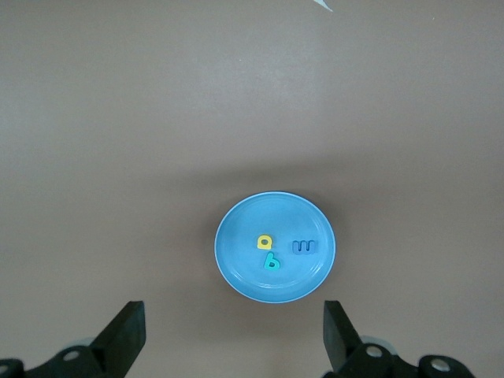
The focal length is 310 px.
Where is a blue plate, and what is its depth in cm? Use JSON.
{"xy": [276, 242], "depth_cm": 51.5}
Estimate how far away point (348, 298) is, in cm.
54.2
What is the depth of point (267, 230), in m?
0.51
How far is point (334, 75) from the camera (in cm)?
45.6
